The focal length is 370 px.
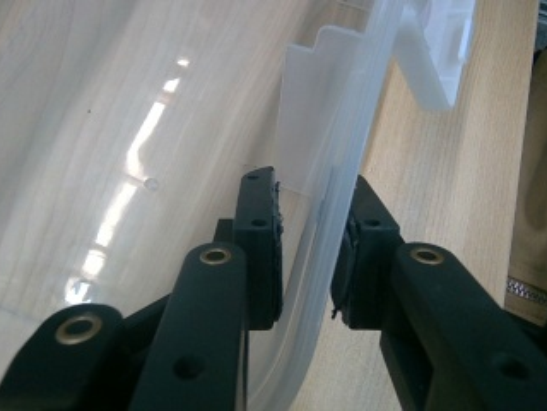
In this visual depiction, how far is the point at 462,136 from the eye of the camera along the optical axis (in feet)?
0.630

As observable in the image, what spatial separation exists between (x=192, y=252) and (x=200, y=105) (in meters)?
0.129

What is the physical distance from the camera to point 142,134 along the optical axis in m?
0.183

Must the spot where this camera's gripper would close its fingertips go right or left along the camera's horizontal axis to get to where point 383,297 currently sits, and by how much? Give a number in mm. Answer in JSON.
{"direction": "right", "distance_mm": 21}

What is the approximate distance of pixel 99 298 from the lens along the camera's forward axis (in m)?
0.159

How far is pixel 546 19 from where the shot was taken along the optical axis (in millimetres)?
1058

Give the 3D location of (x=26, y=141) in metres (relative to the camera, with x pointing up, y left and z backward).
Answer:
(0.031, 0.121, -0.180)

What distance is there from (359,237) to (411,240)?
0.103 meters

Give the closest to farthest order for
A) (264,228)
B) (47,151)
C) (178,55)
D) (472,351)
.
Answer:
1. (472,351)
2. (264,228)
3. (47,151)
4. (178,55)

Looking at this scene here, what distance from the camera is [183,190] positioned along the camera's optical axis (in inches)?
6.90

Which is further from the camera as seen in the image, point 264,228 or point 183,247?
point 183,247

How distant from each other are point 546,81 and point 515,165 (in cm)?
11.6

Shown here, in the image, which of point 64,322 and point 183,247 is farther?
point 183,247

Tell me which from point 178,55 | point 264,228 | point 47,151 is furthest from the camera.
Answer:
point 178,55

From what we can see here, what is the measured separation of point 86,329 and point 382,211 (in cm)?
6.6

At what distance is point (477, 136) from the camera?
192 millimetres

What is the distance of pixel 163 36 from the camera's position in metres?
0.203

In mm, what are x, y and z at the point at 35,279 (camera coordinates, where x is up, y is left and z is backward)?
(-32, 104, -160)

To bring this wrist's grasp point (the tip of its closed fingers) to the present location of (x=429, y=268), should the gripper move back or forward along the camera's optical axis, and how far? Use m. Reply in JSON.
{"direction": "back", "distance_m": 0.036}

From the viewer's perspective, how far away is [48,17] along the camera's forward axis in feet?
0.668

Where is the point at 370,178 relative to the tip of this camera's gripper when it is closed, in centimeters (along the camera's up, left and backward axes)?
(0.8, -4.3, -7.4)

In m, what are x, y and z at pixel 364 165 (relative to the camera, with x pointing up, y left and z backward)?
(0.020, -0.045, -0.184)

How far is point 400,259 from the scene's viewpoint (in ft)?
0.244

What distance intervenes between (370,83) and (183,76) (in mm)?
140

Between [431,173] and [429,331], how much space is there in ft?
0.459

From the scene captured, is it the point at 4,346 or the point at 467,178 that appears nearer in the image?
the point at 4,346

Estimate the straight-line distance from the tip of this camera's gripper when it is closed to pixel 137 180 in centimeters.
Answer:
9.7
